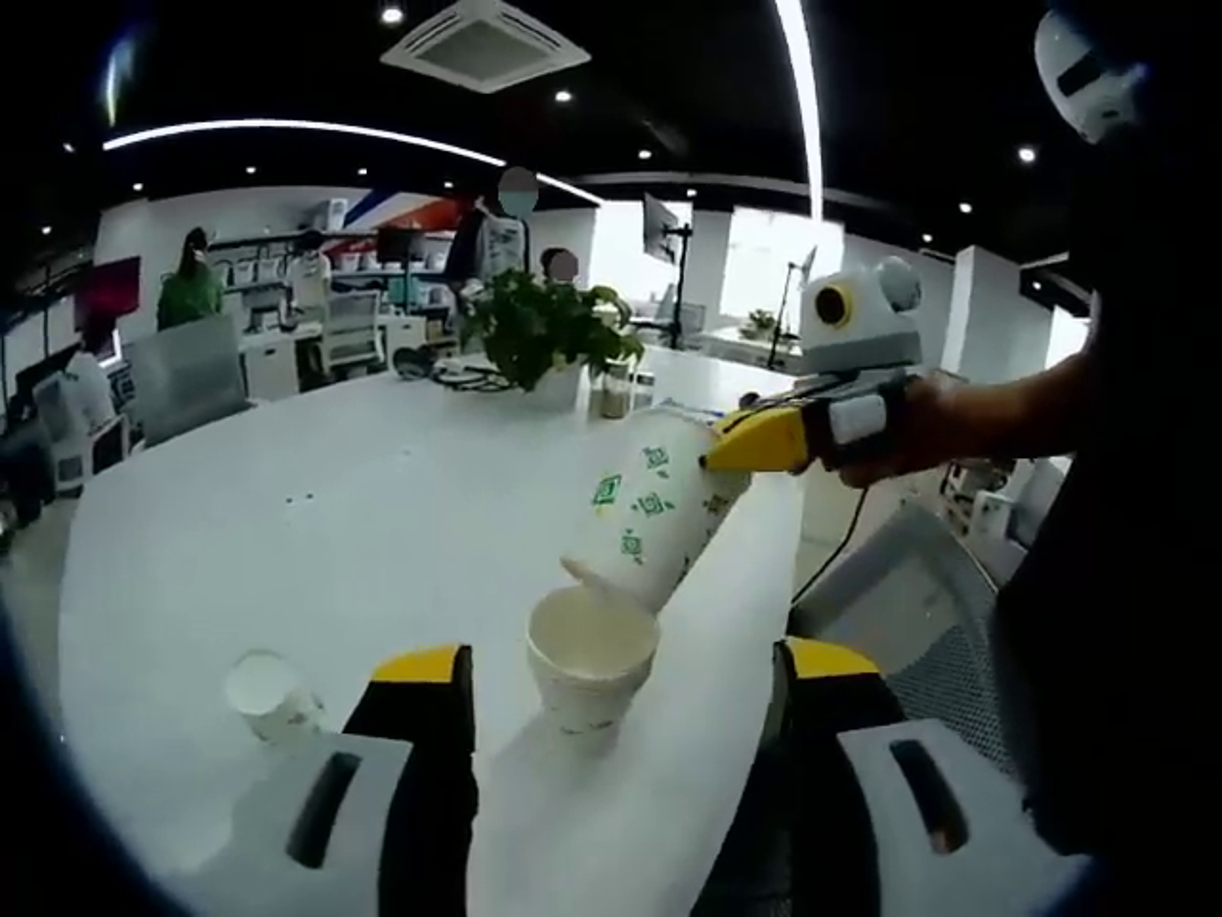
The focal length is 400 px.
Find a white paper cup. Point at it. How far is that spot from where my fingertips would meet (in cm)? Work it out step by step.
Where the fingertips would meet: at (613, 612), depth ≈ 12.4 cm
White paper cup: at (659, 507), depth ≈ 17.1 cm
Forward = object depth - fingertip depth = 17.1 - 12.4 = 4.7 cm
Right of the fingertips ≈ 1.9 cm
Down from the fingertips ≈ -2.9 cm
Distance = sqrt(forward^2 + right^2 + down^2) = sqrt(4.7^2 + 1.9^2 + (-2.9)^2) = 5.8 cm
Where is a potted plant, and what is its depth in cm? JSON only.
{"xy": [537, 325], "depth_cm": 73.0}
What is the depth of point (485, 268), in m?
1.501
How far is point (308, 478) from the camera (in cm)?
47.8
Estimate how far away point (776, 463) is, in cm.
17.4
